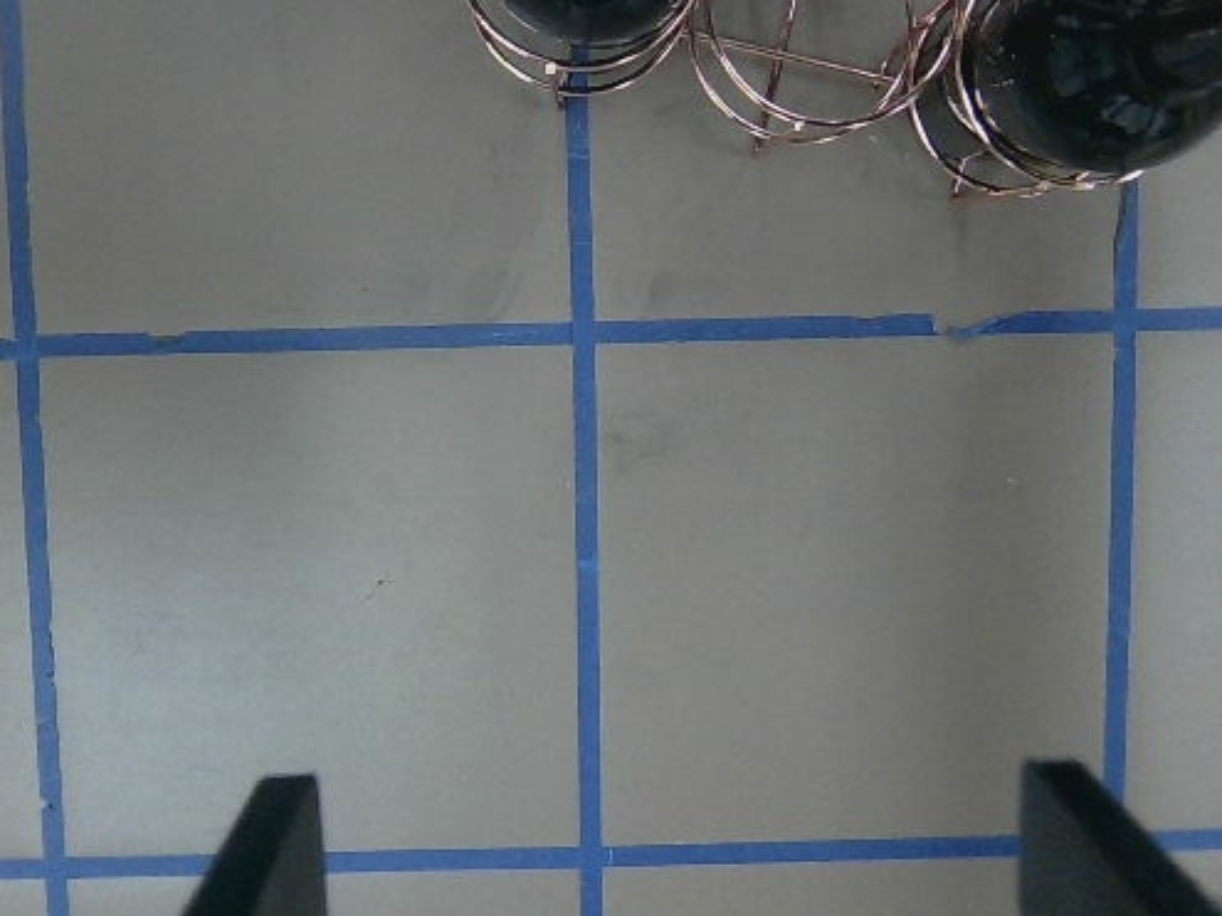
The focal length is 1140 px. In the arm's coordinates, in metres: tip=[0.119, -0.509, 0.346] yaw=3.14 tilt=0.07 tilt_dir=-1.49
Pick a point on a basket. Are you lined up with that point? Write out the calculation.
Basket: at (820, 1)
Spot straight below the gripper: (613, 481)
Offset right in the image ≈ 0.092 m
Offset up in the image ≈ 0.205 m
Image right, in the arm's axes = (cos(yaw), sin(yaw)) = (cos(3.14), sin(3.14)) = (-1.000, 0.002)
Image up, in the arm's axes = (-sin(yaw), cos(yaw)) = (-0.002, -1.000)
Move = offset right × image right + offset up × image up = 0.092 × (-1.000, 0.002) + 0.205 × (-0.002, -1.000) = (-0.092, -0.205) m
Target = tip + move = (0.119, -0.509) + (-0.092, -0.205) = (0.027, -0.714) m
Distance to move = √((-0.092)² + (-0.205)²) = 0.225 m
Lined up (within 0.02 m)? 0.225 ≥ 0.02, so no
